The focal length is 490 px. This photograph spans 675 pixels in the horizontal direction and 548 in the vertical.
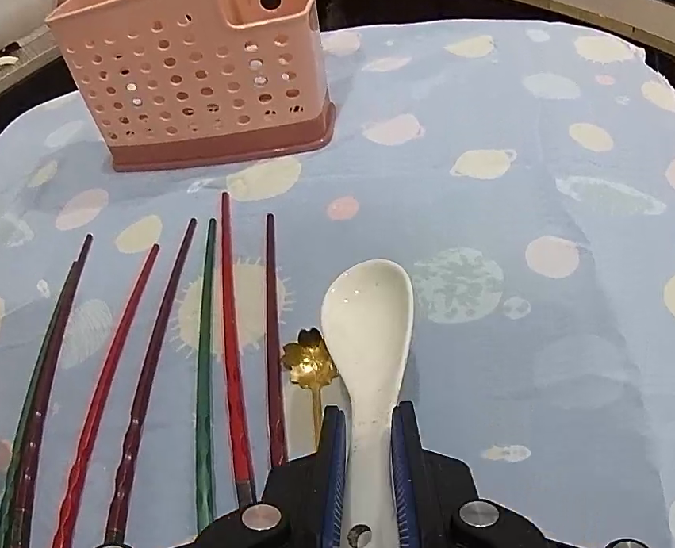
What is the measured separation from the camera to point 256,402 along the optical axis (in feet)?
0.735

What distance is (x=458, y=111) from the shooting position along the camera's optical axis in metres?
0.353

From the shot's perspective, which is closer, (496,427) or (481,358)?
(496,427)

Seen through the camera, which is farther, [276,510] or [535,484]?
[535,484]

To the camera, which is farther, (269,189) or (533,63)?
(533,63)

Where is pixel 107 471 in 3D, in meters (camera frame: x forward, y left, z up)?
(0.206, 0.113, -0.093)

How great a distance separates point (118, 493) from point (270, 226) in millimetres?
178

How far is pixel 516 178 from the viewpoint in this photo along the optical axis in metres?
0.295

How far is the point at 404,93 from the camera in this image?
0.381m

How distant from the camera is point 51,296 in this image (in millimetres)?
292

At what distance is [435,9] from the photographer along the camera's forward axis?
2.417ft

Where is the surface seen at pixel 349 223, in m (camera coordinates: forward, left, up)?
(0.293, -0.007, 0.030)

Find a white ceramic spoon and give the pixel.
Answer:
(370, 323)

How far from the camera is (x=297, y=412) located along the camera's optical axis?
0.714 feet

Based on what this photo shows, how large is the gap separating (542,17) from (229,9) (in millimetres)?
451

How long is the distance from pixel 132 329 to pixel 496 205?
8.86 inches

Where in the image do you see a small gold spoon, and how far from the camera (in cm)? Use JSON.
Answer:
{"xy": [312, 365], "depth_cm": 22.6}

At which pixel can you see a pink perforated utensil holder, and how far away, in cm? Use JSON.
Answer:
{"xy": [200, 78], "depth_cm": 30.7}

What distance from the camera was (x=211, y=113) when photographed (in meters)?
0.330

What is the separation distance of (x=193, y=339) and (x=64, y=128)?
0.337 m
